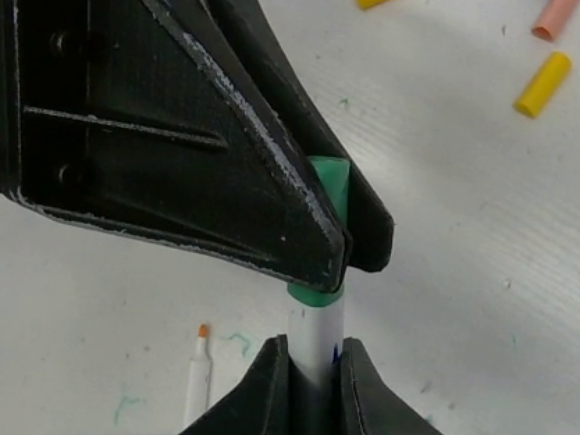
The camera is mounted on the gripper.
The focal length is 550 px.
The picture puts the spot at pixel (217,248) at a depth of five inches.
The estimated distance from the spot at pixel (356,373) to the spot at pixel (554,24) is nine inches.
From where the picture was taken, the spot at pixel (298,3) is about thirteen inches away.
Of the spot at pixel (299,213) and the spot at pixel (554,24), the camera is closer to the spot at pixel (299,213).
